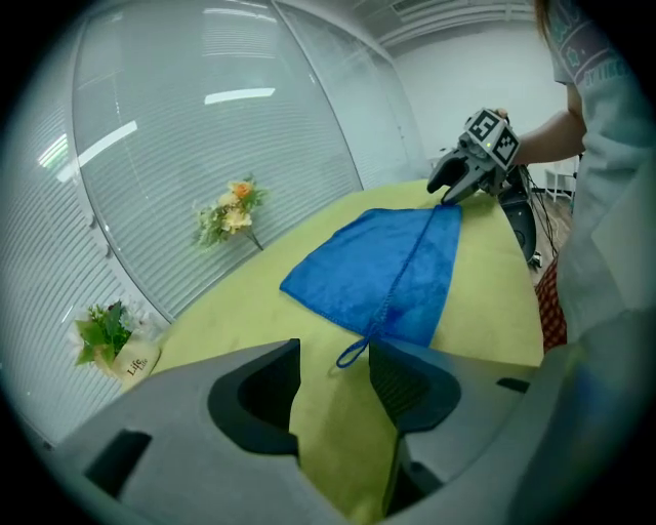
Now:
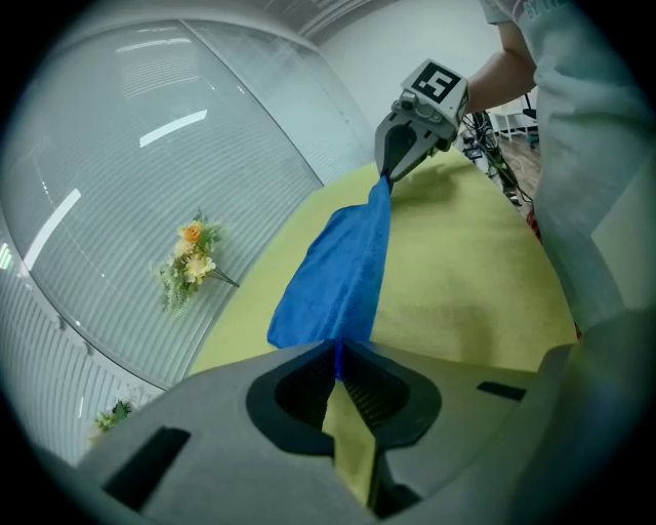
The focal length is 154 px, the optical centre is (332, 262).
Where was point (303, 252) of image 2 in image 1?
[329, 234]
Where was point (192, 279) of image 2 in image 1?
[227, 227]
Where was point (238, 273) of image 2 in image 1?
[265, 239]
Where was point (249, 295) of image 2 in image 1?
[268, 260]
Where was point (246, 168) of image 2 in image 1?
[300, 153]
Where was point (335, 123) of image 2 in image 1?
[390, 136]
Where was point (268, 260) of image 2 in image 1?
[295, 236]
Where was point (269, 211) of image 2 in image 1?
[308, 196]
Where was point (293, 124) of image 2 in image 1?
[351, 126]
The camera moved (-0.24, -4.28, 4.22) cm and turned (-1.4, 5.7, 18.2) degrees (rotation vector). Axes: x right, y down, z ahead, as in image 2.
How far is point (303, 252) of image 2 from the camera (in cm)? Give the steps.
Match in image 1: (329, 234)
Lens distortion: small
With the camera's turn undone = (329, 234) rotated by (1.4, -5.7, -18.2) degrees = (304, 235)
Shift in y = 235 - 252 = -17 px
Pixels from centre = 235 - 262 = -27 px
Depth = (focal length × move down - pixels from centre × move ahead) / shift = (154 × (-4.28) - (-27) × 4.22) / (-17) = (-659.12 - (-113.94)) / (-17) = -545.18 / (-17) = 32.1 cm
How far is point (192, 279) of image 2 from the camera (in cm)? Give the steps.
Match in image 1: (227, 227)
Lens distortion: too large to triangulate
Depth by eye ≈ 29.7 cm
